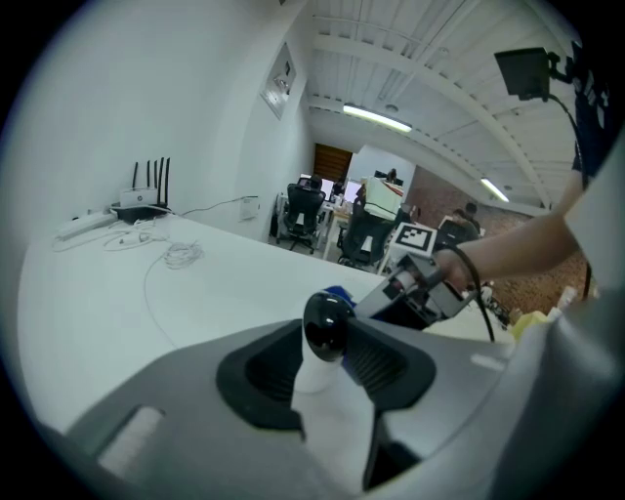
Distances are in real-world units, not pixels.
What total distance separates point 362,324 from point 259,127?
4.436 feet

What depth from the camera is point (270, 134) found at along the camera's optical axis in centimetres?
109.5

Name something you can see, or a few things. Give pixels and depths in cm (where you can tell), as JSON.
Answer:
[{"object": "router", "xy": [142, 206]}, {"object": "glossy black dome", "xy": [326, 326], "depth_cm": 10.7}]

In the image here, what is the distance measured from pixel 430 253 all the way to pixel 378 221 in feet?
4.262

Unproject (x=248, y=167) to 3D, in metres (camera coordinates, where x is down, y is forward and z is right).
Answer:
(-0.620, 0.990, -0.540)

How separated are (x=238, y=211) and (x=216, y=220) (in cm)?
23.4

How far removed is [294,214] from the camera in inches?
76.50

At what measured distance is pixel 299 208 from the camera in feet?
6.196

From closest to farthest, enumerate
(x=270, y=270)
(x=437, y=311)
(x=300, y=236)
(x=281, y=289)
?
(x=437, y=311)
(x=281, y=289)
(x=270, y=270)
(x=300, y=236)

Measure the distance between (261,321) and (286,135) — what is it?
186.6 cm

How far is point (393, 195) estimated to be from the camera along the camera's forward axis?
1.178 meters

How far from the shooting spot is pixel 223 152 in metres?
0.801

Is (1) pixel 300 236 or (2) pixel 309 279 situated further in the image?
(1) pixel 300 236

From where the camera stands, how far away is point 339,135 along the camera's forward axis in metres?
3.008

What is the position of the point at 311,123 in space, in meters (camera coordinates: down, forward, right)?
(-2.826, 2.766, -0.183)

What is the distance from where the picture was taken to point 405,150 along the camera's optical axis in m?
2.752

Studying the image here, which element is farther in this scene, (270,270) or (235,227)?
(235,227)

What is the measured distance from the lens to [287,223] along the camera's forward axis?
6.502ft
